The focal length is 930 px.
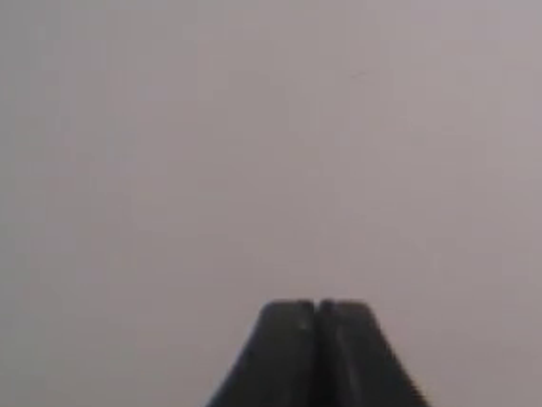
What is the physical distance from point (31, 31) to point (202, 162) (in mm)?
146

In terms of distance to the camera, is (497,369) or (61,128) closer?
(61,128)

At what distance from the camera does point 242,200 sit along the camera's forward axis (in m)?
0.668

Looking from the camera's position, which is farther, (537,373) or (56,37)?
(537,373)

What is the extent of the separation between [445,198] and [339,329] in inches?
23.18

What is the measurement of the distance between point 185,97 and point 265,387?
1.865 ft

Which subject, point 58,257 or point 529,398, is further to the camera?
point 529,398

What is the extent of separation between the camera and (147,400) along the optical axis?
2.247ft

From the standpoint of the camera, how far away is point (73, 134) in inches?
25.55

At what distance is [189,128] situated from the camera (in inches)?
25.83

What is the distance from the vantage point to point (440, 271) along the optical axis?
692mm

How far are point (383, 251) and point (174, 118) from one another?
180 mm

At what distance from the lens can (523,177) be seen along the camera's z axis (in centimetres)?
68.6

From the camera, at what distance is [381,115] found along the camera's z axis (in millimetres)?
668

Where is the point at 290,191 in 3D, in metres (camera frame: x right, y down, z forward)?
(0.014, -0.009, 0.671)

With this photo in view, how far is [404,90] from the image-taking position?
2.185 ft

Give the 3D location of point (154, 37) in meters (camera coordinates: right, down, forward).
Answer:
(-0.080, -0.115, 0.643)

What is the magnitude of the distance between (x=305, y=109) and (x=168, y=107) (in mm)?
96

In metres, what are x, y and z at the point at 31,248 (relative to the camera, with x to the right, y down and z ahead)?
(-0.164, 0.030, 0.660)

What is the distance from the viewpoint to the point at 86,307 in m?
0.670

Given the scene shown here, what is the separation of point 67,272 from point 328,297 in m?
0.185
